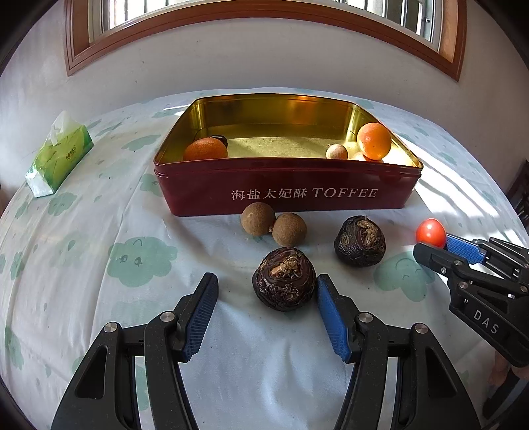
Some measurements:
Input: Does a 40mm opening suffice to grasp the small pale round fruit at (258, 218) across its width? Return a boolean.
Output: True
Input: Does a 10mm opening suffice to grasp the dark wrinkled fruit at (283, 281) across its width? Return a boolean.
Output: False
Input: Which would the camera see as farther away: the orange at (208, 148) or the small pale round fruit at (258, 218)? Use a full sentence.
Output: Between the orange at (208, 148) and the small pale round fruit at (258, 218), the more distant from the lens is the orange.
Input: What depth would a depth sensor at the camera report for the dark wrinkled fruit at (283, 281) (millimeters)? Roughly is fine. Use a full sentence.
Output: Seen from the camera, the dark wrinkled fruit at (283, 281) lies at a depth of 106mm.
